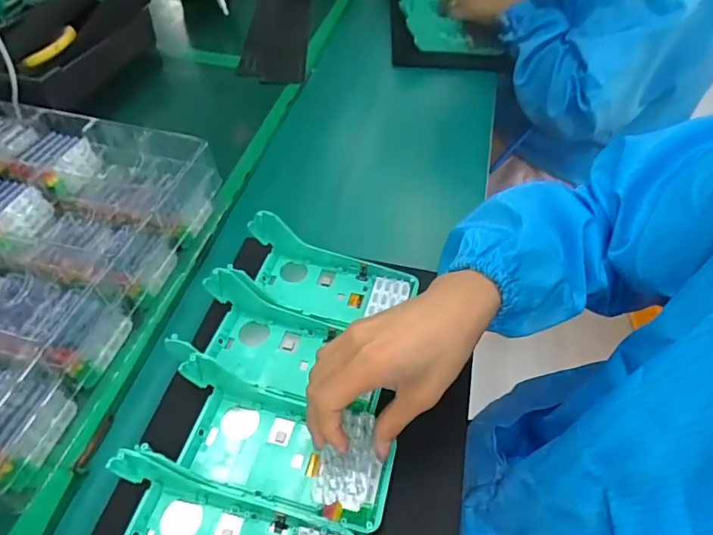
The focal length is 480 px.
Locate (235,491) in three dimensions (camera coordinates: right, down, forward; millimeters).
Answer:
(-85, 156, 335)

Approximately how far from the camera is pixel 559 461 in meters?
0.346

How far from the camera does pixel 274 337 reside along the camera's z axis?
1.433ft

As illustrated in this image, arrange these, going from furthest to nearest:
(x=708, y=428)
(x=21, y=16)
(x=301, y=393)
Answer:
1. (x=21, y=16)
2. (x=301, y=393)
3. (x=708, y=428)

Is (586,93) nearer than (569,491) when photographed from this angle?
No

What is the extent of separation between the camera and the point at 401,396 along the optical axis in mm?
324

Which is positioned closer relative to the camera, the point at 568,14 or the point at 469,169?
the point at 568,14

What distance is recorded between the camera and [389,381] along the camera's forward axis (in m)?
0.306

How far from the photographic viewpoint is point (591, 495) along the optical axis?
0.325 m

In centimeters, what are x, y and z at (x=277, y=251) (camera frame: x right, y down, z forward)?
(-8.0, -1.7, 48.9)

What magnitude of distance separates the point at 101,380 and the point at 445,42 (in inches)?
28.18

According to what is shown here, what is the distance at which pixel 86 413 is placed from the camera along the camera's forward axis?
37.3 centimetres

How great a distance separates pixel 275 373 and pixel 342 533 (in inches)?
5.36

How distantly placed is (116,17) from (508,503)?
0.829 m

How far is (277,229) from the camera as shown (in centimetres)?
47.4

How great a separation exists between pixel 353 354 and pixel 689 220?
0.792ft

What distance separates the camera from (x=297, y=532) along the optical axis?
0.329m

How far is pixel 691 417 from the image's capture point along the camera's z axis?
273 millimetres

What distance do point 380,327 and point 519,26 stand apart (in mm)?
653

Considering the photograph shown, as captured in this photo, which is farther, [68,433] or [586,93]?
[586,93]

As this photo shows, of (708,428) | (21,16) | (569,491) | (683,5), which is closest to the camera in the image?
(708,428)

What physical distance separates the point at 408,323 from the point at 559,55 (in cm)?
61.2

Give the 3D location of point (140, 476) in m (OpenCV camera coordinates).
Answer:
(-0.150, 0.145, 0.333)
